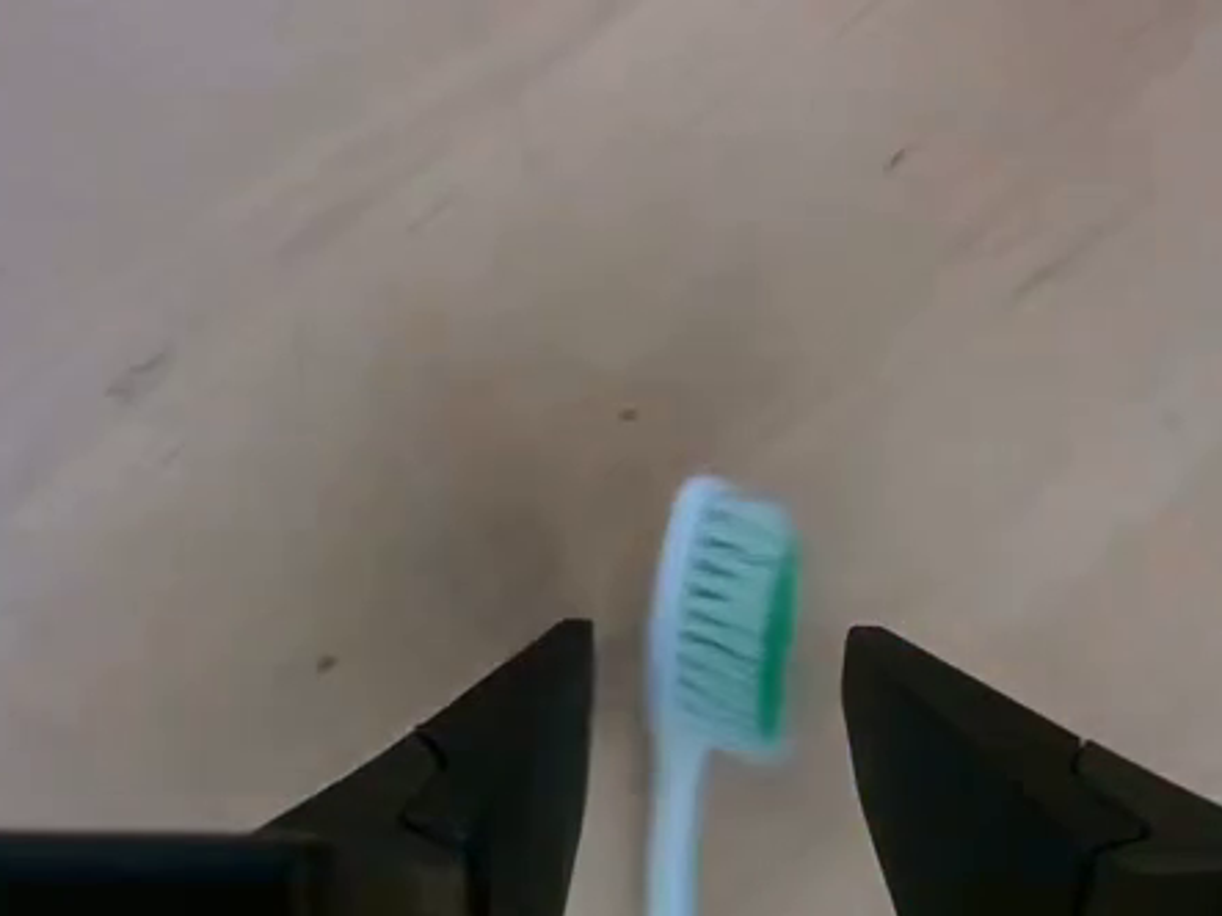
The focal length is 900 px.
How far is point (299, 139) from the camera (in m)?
0.101
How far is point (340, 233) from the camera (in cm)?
10.3
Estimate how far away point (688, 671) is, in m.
0.113
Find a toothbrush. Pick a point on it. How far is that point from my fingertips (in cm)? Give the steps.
Where the fingertips would meet: at (717, 661), depth ≈ 11.0 cm
Toothbrush: at (726, 569), depth ≈ 11.1 cm
Forward = object depth − fingertip depth = 11.1 − 11.0 = 0.1 cm
Right of the fingertips ≈ 0.1 cm
Down from the fingertips ≈ -1.1 cm
Total distance = √(forward² + right² + down²) = √(0.1² + 0.1² + (-1.1)²) = 1.1 cm
